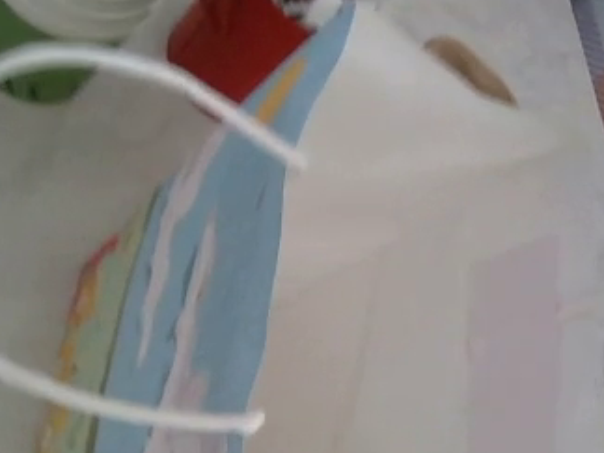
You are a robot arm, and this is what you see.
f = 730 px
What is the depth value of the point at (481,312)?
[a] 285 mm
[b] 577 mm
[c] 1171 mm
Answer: [a] 285 mm
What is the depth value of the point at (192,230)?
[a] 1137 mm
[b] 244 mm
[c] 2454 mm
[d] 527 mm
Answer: [b] 244 mm
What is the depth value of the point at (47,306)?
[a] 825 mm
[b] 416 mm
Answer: [b] 416 mm
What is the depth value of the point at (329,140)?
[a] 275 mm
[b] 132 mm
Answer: [a] 275 mm
